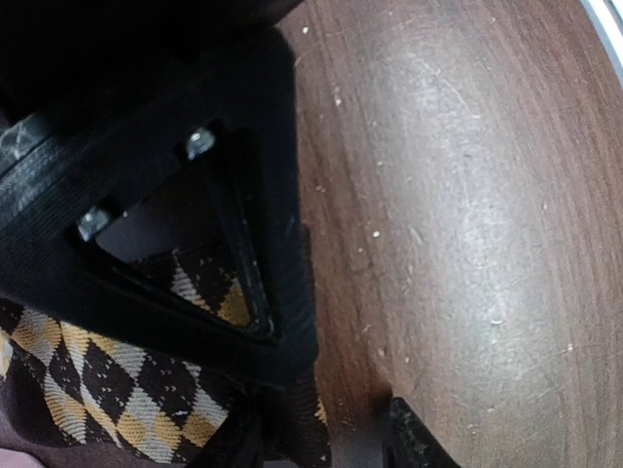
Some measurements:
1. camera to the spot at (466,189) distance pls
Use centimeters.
about 9.1 centimeters
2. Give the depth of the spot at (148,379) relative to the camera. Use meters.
about 0.096 meters
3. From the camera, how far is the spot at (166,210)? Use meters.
about 0.102 meters
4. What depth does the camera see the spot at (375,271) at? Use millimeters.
about 95 millimeters
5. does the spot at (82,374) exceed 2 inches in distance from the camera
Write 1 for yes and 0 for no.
1
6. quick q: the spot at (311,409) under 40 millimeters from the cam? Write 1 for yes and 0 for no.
0
